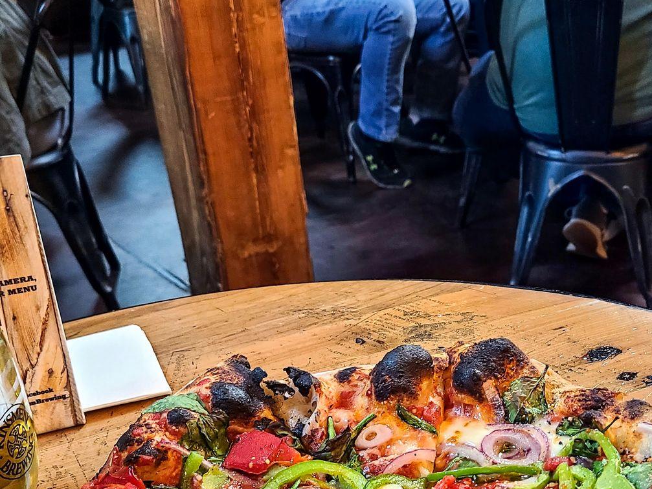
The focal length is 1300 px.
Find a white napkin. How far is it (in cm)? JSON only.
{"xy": [116, 368], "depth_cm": 74.6}
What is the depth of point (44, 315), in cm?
70.2
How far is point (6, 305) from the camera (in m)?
0.695
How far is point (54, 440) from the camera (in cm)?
70.4
